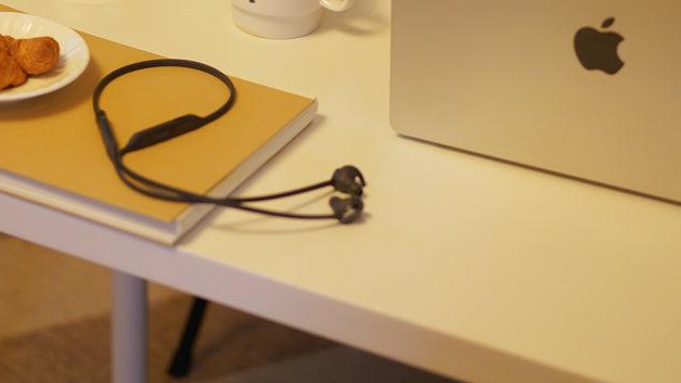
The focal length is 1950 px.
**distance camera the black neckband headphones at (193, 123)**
about 1.33 m

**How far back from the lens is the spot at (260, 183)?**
about 1.31 m

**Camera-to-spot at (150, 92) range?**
about 1.37 m

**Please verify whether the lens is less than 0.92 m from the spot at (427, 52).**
no

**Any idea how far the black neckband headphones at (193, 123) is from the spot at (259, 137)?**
about 0.05 m

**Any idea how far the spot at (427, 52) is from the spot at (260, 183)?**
about 0.14 m

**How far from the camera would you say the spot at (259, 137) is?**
about 1.33 m

